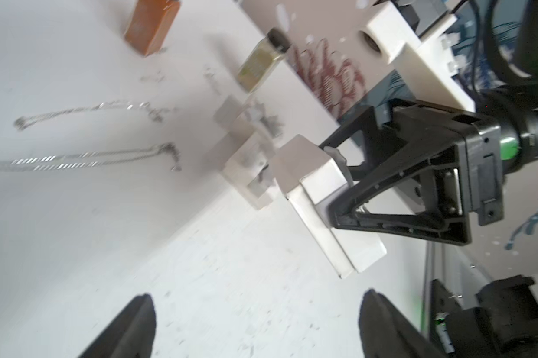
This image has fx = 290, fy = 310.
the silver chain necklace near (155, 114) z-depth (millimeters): 372
